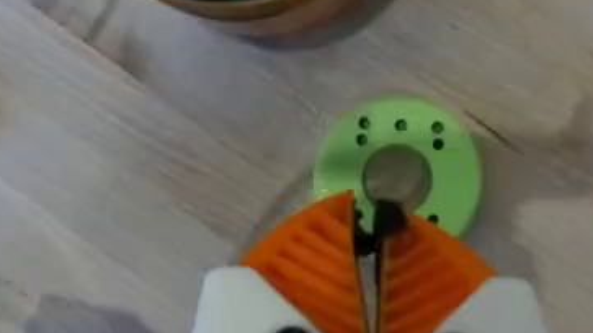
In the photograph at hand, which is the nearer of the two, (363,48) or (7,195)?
(363,48)

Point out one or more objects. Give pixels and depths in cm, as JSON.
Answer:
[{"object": "small dark screw", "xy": [379, 222], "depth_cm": 17.9}]

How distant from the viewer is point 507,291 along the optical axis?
154 mm

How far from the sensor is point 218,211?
0.341 meters

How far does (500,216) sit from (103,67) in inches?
9.30

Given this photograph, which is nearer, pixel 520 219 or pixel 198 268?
pixel 520 219

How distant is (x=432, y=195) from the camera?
30.5 centimetres

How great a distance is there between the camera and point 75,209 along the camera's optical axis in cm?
35.3

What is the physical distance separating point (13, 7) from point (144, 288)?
17.4 cm

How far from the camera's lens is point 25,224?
14.06 inches

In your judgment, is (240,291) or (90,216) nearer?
(240,291)

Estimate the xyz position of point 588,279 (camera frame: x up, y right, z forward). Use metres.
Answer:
(-0.062, 0.161, 0.312)

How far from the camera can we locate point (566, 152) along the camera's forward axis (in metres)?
0.314

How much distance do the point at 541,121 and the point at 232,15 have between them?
17.5cm

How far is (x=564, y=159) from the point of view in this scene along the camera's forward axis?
1.030 feet

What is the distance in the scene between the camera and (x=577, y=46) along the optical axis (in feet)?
1.027

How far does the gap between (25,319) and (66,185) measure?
81 millimetres

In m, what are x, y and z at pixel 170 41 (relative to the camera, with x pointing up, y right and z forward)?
(0.069, -0.069, 0.345)
